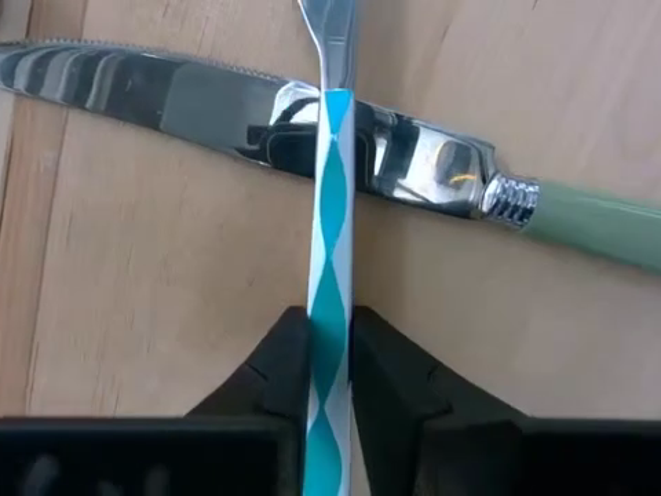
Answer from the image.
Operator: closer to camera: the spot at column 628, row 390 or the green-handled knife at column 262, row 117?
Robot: the green-handled knife at column 262, row 117
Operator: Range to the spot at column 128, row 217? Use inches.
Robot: 3.9 in
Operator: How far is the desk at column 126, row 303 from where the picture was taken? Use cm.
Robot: 10.3 cm
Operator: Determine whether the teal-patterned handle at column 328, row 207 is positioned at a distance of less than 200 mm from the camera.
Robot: yes
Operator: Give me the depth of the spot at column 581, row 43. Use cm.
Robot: 10.1 cm
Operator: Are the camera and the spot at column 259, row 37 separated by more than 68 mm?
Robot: yes
